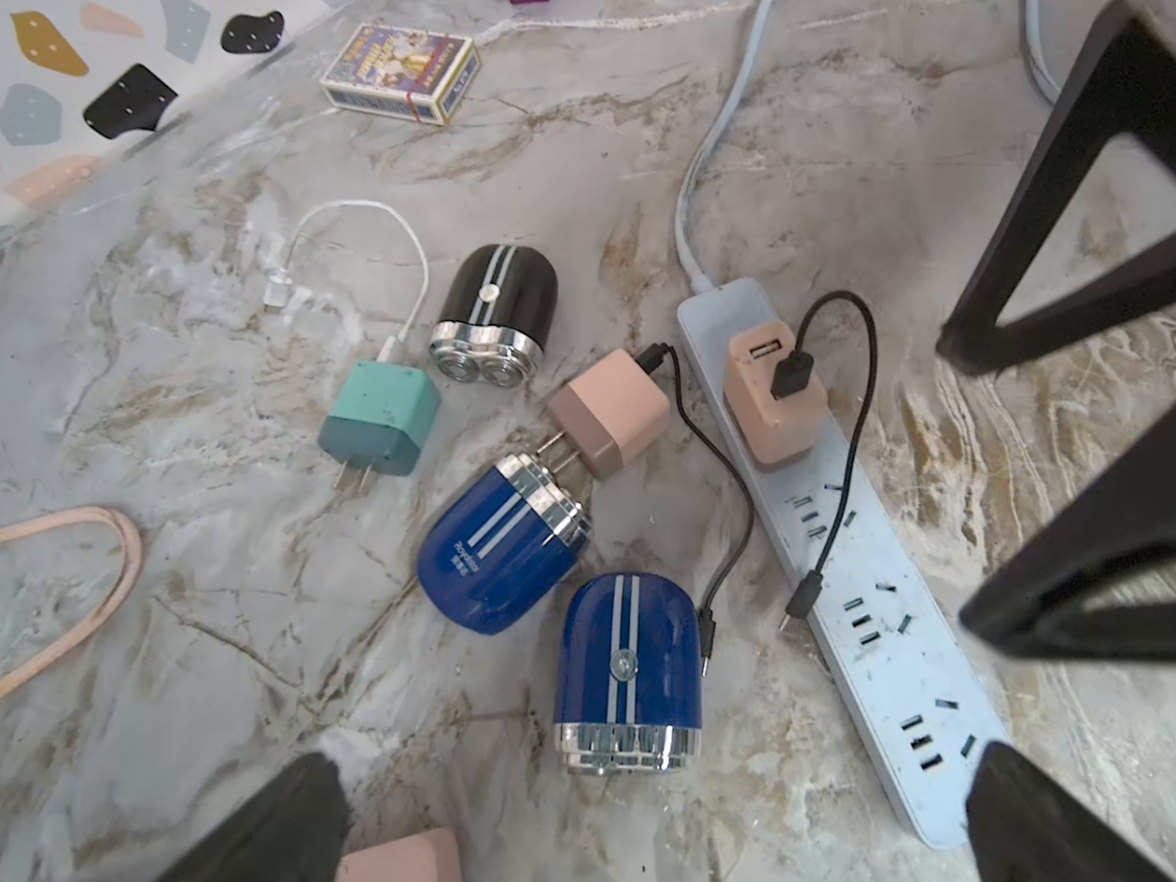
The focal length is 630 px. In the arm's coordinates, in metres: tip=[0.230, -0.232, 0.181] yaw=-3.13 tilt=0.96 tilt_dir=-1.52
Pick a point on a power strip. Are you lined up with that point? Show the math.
Power strip: pixel (924, 717)
Where the gripper would land if lowered vertically: (684, 782)
Error right in the picture ≈ 0.087 m
Error up in the picture ≈ 0.019 m
Picture right, in the arm's axes = (cos(yaw), sin(yaw)) = (cos(-3.13), sin(-3.13)) = (-1.000, -0.012)
Picture up, in the arm's axes = (-sin(yaw), cos(yaw)) = (0.012, -1.000)
Move = error right × picture right + error up × picture up = 0.087 × (-1.000, -0.012) + 0.019 × (0.012, -1.000) = (-0.087, -0.020) m
Target = tip + move = (0.230, -0.232) + (-0.087, -0.020) = (0.143, -0.252) m
Length of the move = √((-0.087)² + (-0.020)²) = 0.089 m
Lined up (within 0.02 m)? 0.089 ≥ 0.02, so no
